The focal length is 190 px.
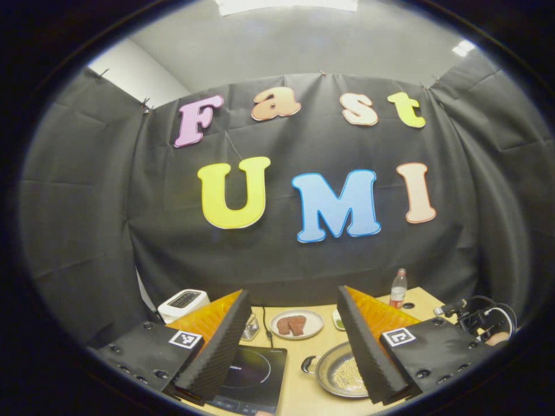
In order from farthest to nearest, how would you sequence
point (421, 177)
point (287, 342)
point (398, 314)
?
1. point (421, 177)
2. point (287, 342)
3. point (398, 314)

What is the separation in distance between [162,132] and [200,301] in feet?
3.72

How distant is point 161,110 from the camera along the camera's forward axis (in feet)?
3.20

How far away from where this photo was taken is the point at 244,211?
2.725 ft

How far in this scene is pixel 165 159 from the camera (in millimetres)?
917

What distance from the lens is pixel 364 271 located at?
751mm

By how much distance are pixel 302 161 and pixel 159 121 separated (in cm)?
106.4

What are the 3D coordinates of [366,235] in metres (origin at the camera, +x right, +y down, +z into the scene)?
(0.402, 0.142, 0.763)

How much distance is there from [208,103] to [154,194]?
71.1cm

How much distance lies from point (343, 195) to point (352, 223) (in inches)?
5.95

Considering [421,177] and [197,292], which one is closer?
[197,292]

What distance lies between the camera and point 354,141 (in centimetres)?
80.8

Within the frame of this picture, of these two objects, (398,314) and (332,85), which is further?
(332,85)

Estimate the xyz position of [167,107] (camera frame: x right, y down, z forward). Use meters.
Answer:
(-0.813, -0.820, 0.970)

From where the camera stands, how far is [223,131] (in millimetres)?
900

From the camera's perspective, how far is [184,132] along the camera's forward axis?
933mm

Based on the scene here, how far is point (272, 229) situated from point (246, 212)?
0.15 meters

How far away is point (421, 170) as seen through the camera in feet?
2.40

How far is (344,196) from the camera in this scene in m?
0.79

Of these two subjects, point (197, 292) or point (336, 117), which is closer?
point (197, 292)

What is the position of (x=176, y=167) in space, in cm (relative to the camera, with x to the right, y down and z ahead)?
(-57.1, -25.8, 90.2)

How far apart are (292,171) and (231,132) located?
0.42m

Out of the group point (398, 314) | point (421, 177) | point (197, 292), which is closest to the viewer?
point (398, 314)
